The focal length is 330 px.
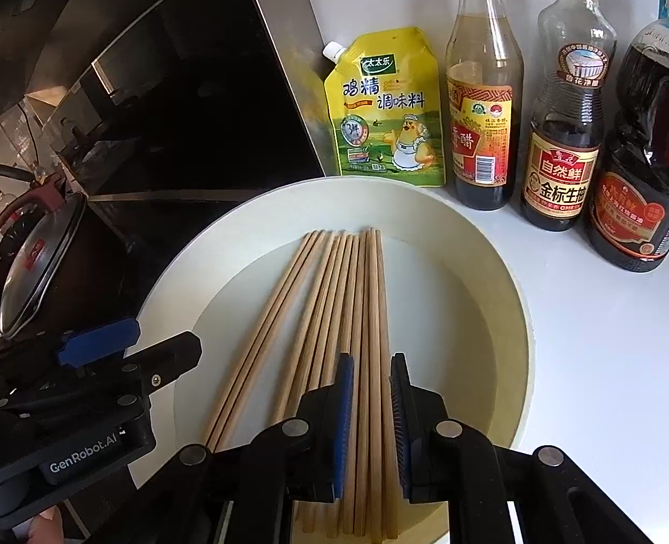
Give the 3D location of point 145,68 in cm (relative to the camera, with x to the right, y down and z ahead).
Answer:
(-24.1, -25.2, 30.0)

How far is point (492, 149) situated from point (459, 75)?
6.9 centimetres

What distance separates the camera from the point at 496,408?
17.2 cm

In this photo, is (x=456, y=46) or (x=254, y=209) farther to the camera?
(x=254, y=209)

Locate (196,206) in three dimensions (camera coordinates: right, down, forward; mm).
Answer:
(-218, -103, 476)

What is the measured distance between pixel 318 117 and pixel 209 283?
0.203 m

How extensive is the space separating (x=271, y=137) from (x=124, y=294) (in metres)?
0.236

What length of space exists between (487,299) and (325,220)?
0.158 m

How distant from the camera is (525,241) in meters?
0.268

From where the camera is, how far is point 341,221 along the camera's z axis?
0.292 m

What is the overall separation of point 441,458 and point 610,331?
0.232m

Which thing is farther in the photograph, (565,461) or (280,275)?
(280,275)

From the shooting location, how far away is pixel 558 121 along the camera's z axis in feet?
0.623

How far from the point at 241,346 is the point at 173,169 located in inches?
13.78

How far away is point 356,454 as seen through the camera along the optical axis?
0.184 meters

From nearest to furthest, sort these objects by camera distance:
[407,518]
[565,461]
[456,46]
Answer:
1. [565,461]
2. [407,518]
3. [456,46]

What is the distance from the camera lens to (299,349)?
0.781 feet

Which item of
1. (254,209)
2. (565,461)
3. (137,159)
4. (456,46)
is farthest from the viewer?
(137,159)

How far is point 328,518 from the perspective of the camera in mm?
162

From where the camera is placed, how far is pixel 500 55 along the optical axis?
18.2 cm

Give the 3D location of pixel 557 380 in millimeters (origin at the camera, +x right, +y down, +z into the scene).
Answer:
(161, 78, 190)

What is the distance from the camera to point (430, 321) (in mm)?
225

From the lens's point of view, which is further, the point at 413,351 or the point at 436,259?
the point at 436,259
